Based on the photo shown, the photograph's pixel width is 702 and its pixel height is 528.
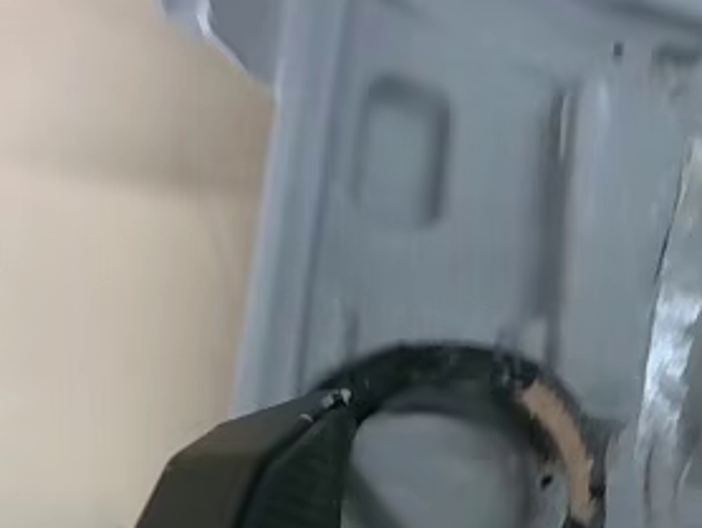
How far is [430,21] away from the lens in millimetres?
161

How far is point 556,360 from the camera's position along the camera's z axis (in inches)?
5.57

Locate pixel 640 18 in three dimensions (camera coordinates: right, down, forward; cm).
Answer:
(4.9, -4.1, 16.5)

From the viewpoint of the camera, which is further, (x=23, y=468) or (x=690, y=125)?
(x=690, y=125)

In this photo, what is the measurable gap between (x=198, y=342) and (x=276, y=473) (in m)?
0.074

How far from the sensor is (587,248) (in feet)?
0.480

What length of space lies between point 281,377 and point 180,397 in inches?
0.89

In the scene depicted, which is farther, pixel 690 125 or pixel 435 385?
pixel 690 125

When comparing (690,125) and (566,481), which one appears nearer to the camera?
(566,481)

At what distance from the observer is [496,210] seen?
155 millimetres

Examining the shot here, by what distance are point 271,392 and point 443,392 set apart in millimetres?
24

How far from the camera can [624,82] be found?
16.3 centimetres

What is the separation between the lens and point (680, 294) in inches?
6.24

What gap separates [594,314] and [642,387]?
19 millimetres

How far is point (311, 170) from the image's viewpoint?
0.143 meters

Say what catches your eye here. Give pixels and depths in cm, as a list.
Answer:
- black tape roll (458,511): 13.9 cm

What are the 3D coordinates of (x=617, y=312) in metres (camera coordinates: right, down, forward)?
(0.040, 0.007, 0.144)

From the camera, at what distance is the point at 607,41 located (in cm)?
16.4
